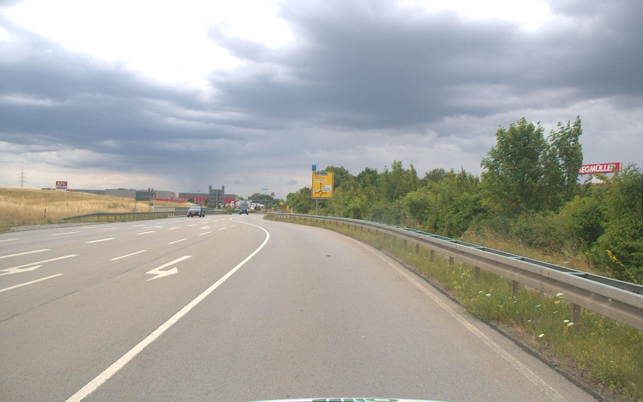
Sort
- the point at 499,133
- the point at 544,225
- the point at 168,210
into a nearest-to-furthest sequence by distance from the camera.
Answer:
the point at 544,225
the point at 499,133
the point at 168,210

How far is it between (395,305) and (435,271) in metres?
3.87

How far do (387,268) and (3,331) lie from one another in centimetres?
830

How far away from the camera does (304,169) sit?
5869 centimetres

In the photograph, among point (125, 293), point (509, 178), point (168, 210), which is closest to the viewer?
point (125, 293)

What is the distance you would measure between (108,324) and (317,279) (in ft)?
16.3

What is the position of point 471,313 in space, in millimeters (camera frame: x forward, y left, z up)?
(7417, -1986, -1514)

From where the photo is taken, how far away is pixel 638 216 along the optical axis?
12.2m

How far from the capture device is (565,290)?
623 cm

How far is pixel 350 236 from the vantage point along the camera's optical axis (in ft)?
87.2

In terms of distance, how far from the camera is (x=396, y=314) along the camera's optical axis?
7.60 m

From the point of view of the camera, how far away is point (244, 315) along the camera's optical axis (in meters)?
7.53

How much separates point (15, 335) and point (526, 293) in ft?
21.7

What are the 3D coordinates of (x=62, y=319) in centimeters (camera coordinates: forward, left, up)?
(715, 349, -154)

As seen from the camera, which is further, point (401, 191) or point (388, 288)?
point (401, 191)

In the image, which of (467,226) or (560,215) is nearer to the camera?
(560,215)

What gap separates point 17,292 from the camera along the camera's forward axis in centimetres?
934

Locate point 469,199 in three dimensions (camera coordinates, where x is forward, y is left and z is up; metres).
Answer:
(25.28, -6.66, -0.08)

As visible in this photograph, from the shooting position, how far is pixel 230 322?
7111 millimetres

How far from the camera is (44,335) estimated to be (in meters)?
6.23

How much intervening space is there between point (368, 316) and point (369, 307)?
1.99 feet

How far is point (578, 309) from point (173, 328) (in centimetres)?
496

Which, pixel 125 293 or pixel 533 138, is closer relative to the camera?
pixel 125 293
